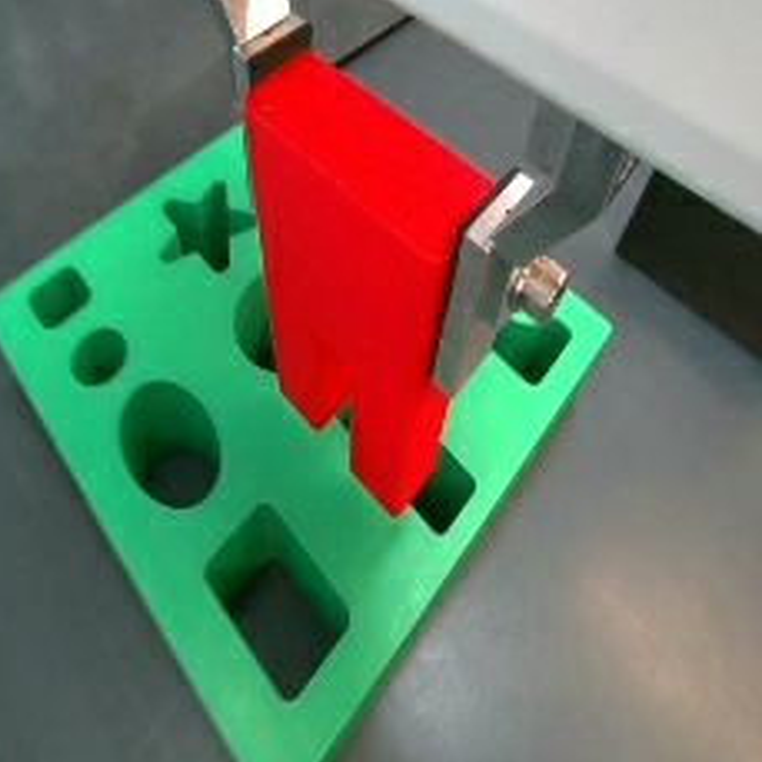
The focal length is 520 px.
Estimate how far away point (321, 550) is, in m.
0.21
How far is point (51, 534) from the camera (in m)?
0.26
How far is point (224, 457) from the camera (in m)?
0.23
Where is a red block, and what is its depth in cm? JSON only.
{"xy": [361, 214], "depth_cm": 11.8}
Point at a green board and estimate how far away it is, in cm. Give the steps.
Position in the image: (141, 351)
Endpoints: (21, 277), (455, 568)
Size in pixels = √((455 − 21)² + (568 − 277)²) = 523 px
Actual size ≈ 23.7 cm
Depth = focal length × actual size ÷ size in pixels = 520 × 23.7 ÷ 523 = 23.6 cm
